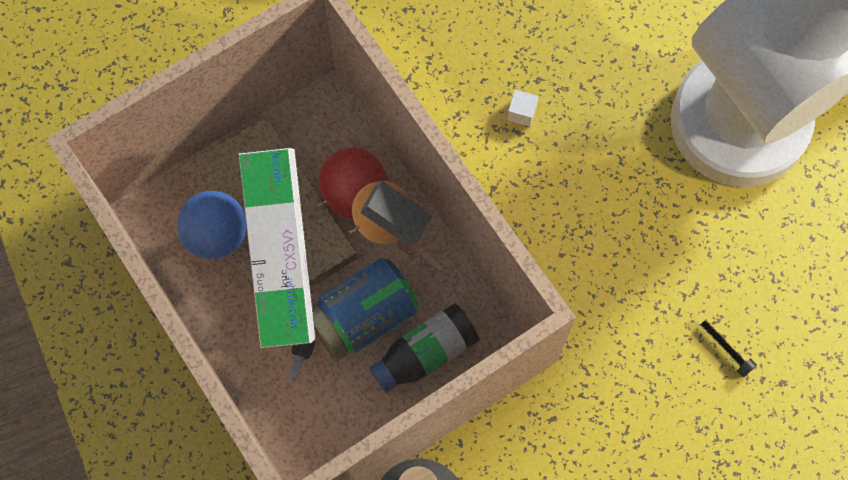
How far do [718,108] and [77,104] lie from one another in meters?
0.660

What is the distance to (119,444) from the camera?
4.147 ft

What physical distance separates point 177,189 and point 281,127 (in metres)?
0.125

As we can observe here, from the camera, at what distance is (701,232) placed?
4.354 ft

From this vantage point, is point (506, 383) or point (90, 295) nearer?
point (506, 383)

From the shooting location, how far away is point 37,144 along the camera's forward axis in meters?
1.361

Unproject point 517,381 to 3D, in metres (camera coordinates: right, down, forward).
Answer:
(0.089, 0.134, 1.242)

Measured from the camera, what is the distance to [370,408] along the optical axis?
127.0cm

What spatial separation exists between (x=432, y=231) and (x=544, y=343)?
0.750 ft

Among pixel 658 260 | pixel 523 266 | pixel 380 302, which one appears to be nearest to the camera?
pixel 523 266

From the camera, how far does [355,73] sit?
4.268 ft

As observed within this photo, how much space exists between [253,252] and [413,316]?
0.188 meters

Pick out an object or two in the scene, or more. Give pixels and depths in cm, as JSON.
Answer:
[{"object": "key", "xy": [420, 252], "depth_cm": 131.6}, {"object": "block", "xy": [396, 213], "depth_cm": 120.3}]

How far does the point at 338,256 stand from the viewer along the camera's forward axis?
4.251ft

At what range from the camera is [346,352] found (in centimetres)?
124.8

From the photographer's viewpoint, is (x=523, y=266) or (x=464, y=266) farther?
(x=464, y=266)

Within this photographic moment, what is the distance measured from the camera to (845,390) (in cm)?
127.6

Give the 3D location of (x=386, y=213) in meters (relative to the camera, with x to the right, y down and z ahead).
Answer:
(-0.034, -0.024, 1.199)
